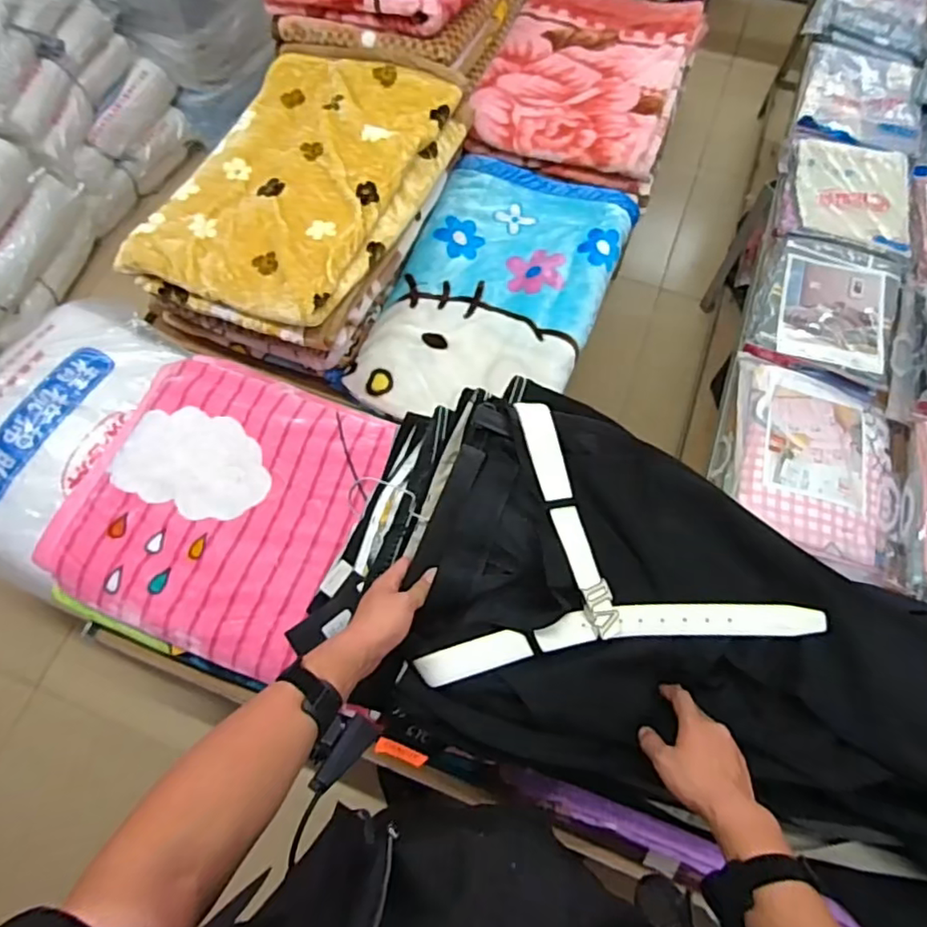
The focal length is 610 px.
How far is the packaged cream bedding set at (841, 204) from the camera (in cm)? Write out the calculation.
Opposite edges: (788, 190), (910, 190)
True span ≈ 28.2 cm
Apparent span = 910 - 788 = 122 px
Depth = focal length * true span / apparent span = 610 * 28.2 / 122 = 141.0 cm
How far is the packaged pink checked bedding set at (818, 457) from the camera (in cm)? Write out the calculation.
Opposite edges: (740, 354), (901, 587)
True span ≈ 53.9 cm
Apparent span = sqrt((901 - 740)^2 + (587 - 354)^2) = 283 px
Depth = focal length * true span / apparent span = 610 * 53.9 / 283 = 116.2 cm
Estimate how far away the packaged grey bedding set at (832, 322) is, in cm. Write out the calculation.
Opposite edges: (751, 287), (892, 332)
True span ≈ 31.2 cm
Apparent span = sqrt((892 - 751)^2 + (332 - 287)^2) = 148 px
Depth = focal length * true span / apparent span = 610 * 31.2 / 148 = 128.6 cm
